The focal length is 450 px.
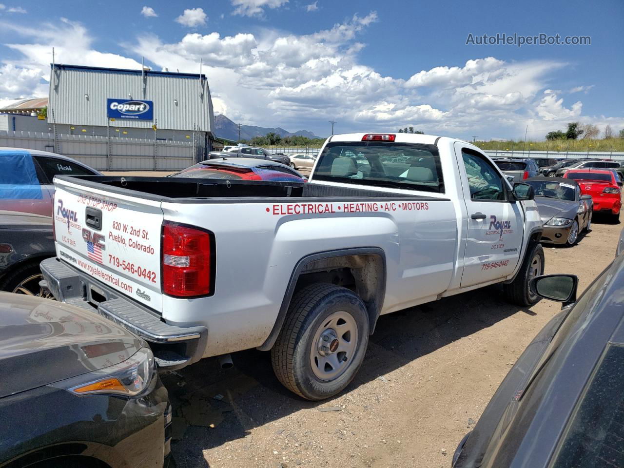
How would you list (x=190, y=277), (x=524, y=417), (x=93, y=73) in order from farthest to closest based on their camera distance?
(x=93, y=73)
(x=190, y=277)
(x=524, y=417)

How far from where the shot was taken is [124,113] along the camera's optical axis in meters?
41.2

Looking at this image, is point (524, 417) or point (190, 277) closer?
point (524, 417)

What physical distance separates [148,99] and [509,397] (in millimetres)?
44414

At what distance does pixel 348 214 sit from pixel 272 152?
5831 cm

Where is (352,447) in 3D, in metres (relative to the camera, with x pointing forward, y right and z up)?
(2.98, 0.26, -1.40)

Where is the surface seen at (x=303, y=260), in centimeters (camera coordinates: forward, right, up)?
(300, -5, -18)

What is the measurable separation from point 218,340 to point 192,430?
2.46 feet

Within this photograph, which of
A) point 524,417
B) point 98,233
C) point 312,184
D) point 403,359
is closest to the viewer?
point 524,417

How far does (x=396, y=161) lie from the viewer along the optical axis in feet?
15.9

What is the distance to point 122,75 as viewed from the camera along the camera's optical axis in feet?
134

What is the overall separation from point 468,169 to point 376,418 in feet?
8.78

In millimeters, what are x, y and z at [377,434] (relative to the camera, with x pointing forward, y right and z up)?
(3135, 453, -1387)

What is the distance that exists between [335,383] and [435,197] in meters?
1.93

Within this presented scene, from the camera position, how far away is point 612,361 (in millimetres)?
1169

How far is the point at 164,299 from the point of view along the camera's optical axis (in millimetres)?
2625

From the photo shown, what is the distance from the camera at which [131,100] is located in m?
41.1

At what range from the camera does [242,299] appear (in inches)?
109

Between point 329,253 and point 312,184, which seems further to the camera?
point 312,184

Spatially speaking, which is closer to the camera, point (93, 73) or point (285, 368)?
point (285, 368)

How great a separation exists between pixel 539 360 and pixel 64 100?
46.3 meters

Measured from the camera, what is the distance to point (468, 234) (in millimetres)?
4402

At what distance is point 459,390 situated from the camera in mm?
3781
